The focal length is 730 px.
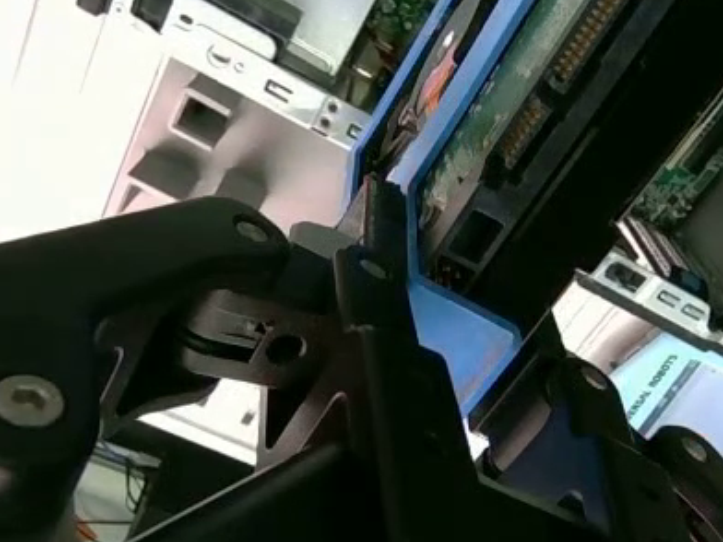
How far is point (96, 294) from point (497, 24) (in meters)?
0.097

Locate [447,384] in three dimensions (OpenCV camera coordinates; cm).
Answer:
(1.1, 1.5, 9.3)

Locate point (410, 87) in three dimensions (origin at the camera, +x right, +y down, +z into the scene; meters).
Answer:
(0.015, -0.054, 0.220)

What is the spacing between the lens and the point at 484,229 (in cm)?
13.6

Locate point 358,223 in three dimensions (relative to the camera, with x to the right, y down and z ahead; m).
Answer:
(0.000, -0.009, 0.138)

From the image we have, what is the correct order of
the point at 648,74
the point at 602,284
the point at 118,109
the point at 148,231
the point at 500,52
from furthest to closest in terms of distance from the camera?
the point at 118,109
the point at 602,284
the point at 500,52
the point at 648,74
the point at 148,231

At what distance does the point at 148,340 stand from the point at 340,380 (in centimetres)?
2.6

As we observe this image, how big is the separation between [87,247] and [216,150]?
1.351 feet

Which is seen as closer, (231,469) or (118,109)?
(118,109)

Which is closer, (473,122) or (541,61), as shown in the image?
(541,61)

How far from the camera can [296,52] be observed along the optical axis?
30.6cm

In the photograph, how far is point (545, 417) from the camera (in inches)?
4.82

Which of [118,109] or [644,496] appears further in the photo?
[118,109]

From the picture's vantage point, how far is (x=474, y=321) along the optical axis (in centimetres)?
13.2

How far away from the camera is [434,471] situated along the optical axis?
7.8 cm

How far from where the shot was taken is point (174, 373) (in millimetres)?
103

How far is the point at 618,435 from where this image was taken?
11.4cm

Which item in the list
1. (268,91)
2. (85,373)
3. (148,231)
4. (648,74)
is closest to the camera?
(85,373)

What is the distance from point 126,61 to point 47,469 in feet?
1.476

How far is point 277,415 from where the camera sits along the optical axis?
10.9 cm

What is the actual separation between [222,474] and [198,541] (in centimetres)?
141.8

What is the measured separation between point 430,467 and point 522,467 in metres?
0.048

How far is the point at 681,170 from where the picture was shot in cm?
46.8
